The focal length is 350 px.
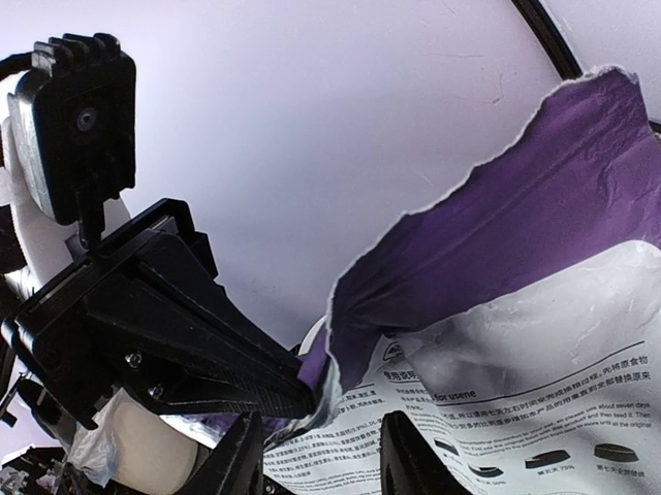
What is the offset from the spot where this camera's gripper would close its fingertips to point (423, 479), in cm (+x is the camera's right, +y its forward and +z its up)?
(2.1, -3.3, 0.4)

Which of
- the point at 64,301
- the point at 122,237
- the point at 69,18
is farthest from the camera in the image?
the point at 69,18

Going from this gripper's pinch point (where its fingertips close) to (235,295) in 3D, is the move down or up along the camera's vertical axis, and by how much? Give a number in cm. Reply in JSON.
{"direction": "down", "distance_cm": 3.4}

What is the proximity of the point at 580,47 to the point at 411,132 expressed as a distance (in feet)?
1.060

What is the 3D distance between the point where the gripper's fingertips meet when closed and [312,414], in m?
0.011

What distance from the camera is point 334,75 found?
46.5 cm

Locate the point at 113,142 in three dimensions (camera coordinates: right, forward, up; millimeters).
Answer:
(-62, 91, 32)

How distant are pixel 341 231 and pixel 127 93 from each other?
49.9 cm

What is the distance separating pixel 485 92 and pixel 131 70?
21.30 inches

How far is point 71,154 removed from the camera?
79 mm

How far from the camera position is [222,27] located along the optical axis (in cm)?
42.3

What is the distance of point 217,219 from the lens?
1.833 ft

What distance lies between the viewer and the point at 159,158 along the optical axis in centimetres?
50.6

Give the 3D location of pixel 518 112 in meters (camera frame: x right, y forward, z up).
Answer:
(0.326, 0.493, 0.223)

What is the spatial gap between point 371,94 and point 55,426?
2.997m

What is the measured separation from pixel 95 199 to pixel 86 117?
27 millimetres

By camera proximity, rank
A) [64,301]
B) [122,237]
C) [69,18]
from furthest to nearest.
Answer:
[69,18]
[122,237]
[64,301]

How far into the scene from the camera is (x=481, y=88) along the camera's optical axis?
476mm

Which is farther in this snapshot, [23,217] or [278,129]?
[278,129]

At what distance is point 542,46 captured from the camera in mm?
439

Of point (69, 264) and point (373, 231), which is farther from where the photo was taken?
point (373, 231)

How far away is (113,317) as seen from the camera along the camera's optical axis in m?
0.099

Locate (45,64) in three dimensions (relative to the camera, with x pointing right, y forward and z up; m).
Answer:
(-0.068, 0.061, 0.046)

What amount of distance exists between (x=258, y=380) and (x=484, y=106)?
0.546 meters

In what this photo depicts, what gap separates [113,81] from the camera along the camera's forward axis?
0.079 meters

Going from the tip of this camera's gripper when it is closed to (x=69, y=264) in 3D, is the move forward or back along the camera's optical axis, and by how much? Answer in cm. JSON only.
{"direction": "forward", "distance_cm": 2.3}

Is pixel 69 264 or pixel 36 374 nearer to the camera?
pixel 36 374
